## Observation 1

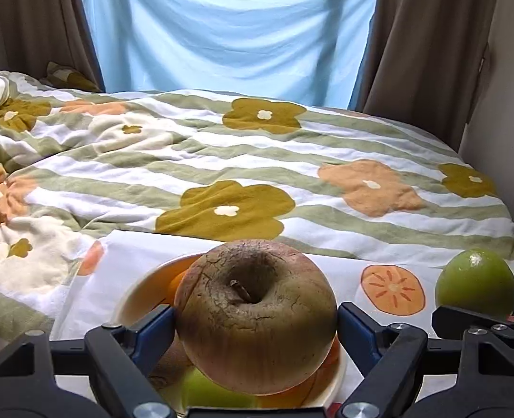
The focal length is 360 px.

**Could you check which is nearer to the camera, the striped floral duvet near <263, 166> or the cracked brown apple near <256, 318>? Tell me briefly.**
It's the cracked brown apple.

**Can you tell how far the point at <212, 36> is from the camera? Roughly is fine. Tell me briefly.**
Somewhere near 56 inches.

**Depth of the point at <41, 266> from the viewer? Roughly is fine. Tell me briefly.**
The camera is 23 inches from the point at <41, 266>.

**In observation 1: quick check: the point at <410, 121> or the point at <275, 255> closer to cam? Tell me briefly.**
The point at <275, 255> sits closer.

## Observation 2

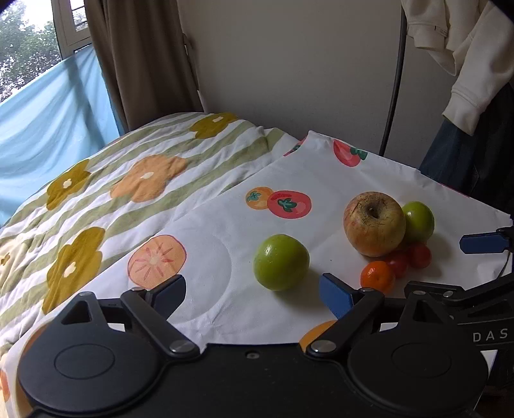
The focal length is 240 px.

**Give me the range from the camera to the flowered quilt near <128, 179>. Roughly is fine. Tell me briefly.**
Around 30 inches.

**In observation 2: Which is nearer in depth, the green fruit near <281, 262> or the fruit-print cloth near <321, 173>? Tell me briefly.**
The green fruit is nearer the lens.

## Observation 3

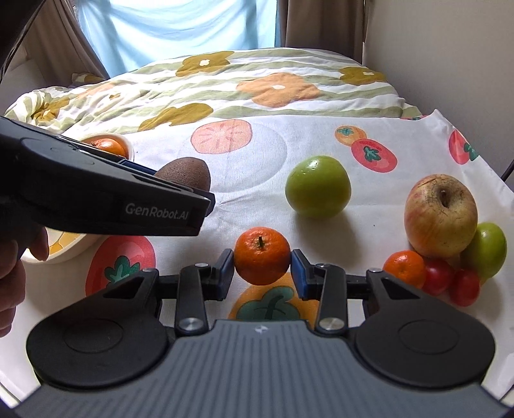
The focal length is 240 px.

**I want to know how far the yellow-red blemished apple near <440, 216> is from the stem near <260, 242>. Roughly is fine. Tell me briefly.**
It comes to 5 inches.

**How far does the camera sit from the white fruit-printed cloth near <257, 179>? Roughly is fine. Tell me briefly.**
Looks like 10 inches.

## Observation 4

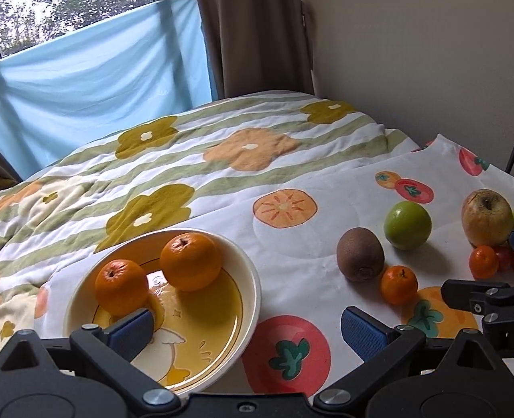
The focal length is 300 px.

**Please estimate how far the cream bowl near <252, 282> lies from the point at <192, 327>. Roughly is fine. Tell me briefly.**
That's roughly 3 inches.

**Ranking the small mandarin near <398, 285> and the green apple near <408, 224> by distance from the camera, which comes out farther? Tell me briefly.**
That's the green apple.

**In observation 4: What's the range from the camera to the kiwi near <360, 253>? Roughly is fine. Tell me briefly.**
It's roughly 11 inches from the lens.

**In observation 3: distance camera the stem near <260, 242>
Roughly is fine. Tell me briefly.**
Estimated at 5 inches.

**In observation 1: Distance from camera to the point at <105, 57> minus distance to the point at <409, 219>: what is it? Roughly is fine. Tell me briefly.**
The point at <105, 57> is farther by 25 inches.

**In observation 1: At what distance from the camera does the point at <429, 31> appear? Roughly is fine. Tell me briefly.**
Close to 47 inches.

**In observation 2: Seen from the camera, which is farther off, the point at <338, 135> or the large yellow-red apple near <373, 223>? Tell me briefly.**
Probably the point at <338, 135>.

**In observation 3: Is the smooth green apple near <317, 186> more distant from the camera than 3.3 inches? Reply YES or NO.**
YES.

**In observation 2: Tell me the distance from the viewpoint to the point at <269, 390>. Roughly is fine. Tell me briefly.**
It's about 2 inches away.

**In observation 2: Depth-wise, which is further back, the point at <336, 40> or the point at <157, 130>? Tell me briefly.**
The more distant is the point at <157, 130>.

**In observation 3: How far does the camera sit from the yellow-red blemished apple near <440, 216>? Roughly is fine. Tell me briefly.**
6 inches, roughly.

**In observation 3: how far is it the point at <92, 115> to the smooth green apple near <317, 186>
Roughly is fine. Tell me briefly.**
They're about 40 inches apart.

